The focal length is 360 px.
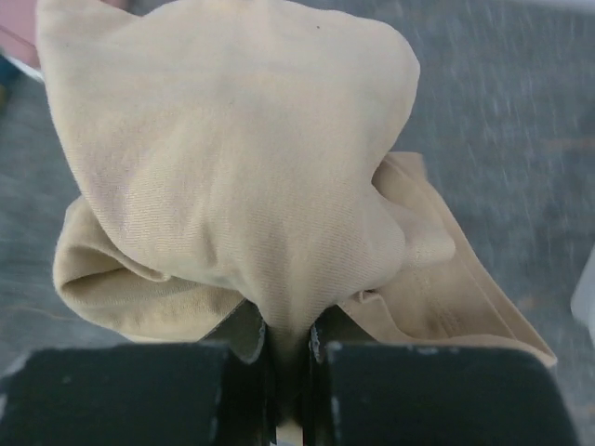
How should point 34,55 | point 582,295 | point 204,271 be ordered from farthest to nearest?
1. point 34,55
2. point 582,295
3. point 204,271

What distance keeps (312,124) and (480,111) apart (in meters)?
0.369

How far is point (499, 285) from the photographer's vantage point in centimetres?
37.1

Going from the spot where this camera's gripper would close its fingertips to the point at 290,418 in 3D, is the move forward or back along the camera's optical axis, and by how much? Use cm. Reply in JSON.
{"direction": "back", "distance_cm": 4.9}

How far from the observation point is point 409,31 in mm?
423

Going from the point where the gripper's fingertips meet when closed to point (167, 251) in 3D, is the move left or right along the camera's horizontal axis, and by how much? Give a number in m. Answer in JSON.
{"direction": "left", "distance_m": 0.032}

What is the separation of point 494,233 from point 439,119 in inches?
5.43

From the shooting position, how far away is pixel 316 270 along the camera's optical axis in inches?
3.59

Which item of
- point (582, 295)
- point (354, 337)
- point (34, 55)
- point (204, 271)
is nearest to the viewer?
point (354, 337)

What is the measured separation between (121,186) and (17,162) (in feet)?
1.622

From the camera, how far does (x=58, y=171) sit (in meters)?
0.460

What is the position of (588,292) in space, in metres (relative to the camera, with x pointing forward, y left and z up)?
(0.355, -0.290, -0.068)

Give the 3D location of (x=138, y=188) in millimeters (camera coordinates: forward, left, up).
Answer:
(96, 42, 10)

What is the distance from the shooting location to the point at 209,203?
9.3 cm

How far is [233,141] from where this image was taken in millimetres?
96

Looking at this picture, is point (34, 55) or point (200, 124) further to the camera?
point (34, 55)

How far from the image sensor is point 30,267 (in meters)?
0.446

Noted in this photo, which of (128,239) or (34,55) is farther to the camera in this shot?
(34,55)

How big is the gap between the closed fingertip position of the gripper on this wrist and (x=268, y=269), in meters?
0.059

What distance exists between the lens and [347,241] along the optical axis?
9.3cm

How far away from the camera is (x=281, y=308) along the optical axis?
9.3 centimetres

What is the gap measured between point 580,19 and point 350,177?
47.5 centimetres

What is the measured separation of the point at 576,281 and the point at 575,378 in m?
0.094

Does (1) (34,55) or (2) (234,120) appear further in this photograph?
(1) (34,55)

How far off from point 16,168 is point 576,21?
0.696 metres

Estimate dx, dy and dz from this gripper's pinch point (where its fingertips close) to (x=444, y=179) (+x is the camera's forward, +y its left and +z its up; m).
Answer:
(0.244, -0.164, 0.069)

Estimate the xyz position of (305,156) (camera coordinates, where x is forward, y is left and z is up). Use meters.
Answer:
(0.098, -0.003, 0.018)
